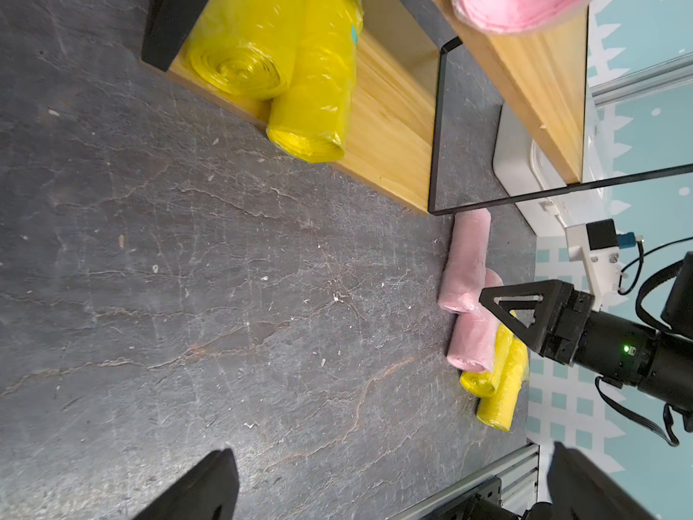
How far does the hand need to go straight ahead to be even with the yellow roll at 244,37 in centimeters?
16.0
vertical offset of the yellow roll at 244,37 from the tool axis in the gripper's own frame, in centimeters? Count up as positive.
12.1
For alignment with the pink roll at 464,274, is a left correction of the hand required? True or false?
False
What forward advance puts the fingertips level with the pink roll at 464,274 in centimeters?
30.8
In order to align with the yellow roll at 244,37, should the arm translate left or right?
left
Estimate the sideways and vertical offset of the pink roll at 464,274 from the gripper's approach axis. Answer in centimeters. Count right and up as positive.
[9.5, -8.5]
